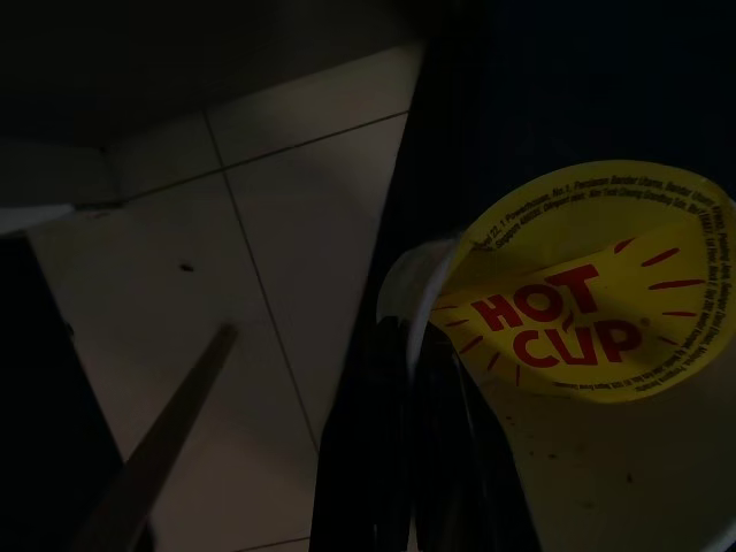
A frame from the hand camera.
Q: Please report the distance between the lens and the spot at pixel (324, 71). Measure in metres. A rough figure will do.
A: 0.61 m
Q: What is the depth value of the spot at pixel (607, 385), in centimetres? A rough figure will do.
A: 14 cm
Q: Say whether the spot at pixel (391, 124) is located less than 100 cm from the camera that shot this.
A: Yes
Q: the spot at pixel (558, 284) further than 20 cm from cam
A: No
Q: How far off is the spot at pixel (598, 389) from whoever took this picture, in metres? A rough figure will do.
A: 0.14 m
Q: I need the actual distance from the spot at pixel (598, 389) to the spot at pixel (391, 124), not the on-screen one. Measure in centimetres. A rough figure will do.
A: 53 cm
